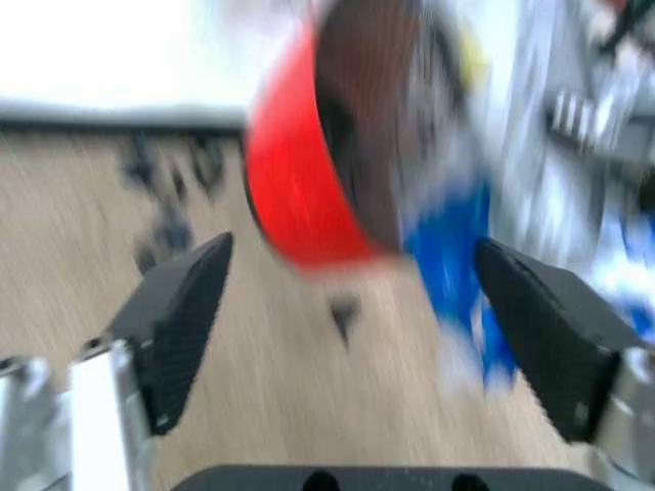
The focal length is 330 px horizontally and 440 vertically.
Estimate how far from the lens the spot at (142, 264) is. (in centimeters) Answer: Approximately 46.7 cm
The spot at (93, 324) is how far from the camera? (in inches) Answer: Approximately 16.5 in
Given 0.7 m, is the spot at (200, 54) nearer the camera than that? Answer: Yes
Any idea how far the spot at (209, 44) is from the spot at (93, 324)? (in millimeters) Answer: Approximately 317 mm
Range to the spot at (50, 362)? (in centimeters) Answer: Approximately 38.8 cm
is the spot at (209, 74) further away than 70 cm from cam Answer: No
